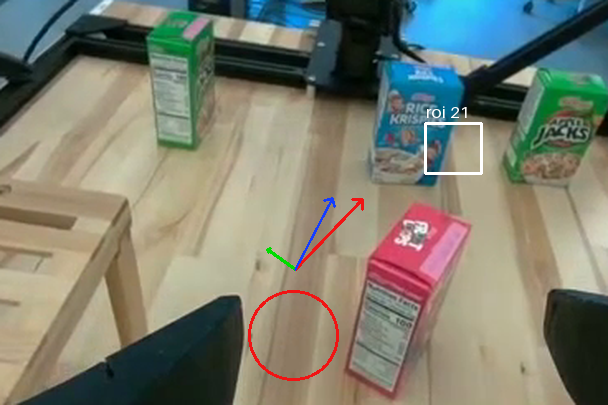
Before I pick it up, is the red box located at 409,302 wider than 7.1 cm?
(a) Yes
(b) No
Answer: (b)
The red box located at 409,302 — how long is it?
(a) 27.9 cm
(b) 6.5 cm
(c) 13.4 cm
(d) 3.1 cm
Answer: (c)
